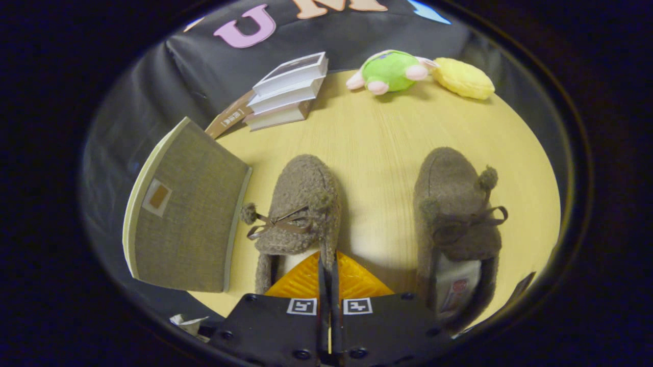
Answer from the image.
Input: Range to point (405, 305)?
Output: 5.6 cm
Input: I need to know which is nearer the camera, the grey fabric storage box or point (268, 92).
Output: the grey fabric storage box
Input: What's the camera's distance to point (245, 257)?
Output: 21.5 cm
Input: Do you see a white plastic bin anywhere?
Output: no
